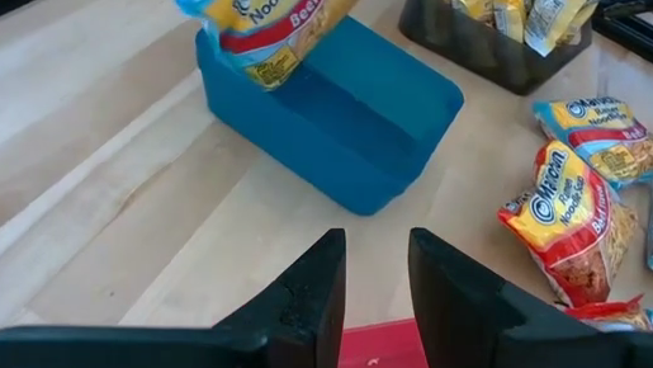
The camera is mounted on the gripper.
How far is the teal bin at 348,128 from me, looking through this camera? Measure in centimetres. 35.9 cm
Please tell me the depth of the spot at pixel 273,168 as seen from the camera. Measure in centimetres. 32.4 cm
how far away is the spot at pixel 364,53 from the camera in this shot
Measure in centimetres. 36.4 cm
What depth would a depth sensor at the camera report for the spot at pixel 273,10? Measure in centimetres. 25.8 cm
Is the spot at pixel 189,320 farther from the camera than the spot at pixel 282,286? yes
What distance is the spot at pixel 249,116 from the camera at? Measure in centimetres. 30.2 cm
